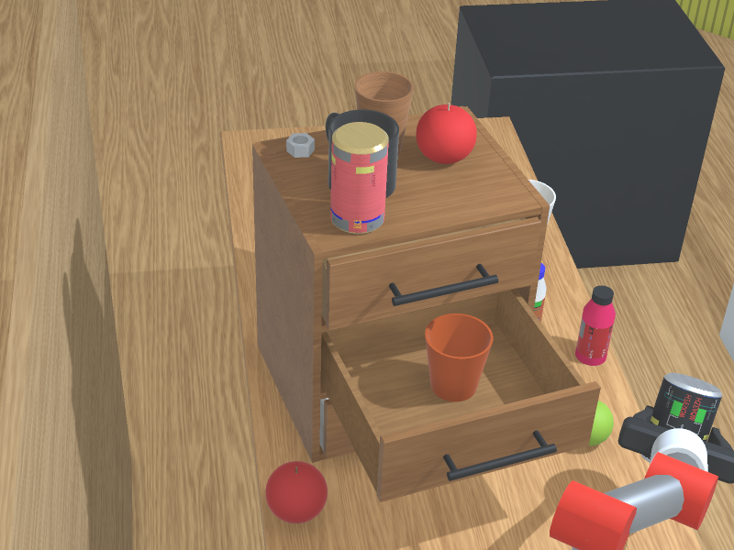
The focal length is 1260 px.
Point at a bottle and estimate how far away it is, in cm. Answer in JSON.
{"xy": [595, 327], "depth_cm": 183.0}
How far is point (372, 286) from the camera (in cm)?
153.1
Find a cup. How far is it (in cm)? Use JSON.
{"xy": [461, 343], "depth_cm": 164.3}
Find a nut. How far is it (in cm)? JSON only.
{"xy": [300, 145], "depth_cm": 163.2}
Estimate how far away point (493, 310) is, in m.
1.735
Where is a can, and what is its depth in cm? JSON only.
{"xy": [359, 177], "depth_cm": 145.9}
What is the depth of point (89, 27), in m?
4.479
